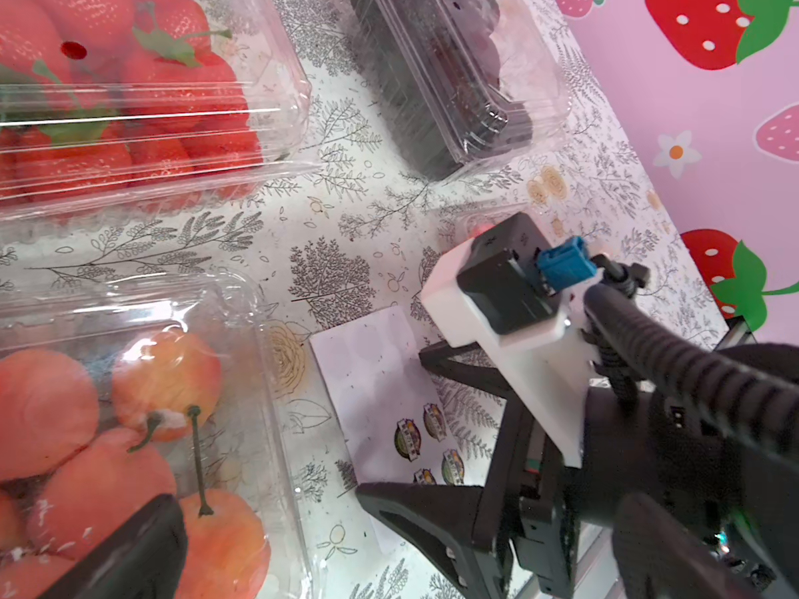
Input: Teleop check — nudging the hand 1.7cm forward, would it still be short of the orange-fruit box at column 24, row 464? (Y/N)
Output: Y
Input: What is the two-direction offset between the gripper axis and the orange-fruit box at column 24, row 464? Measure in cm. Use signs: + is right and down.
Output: (-12.5, 3.5)
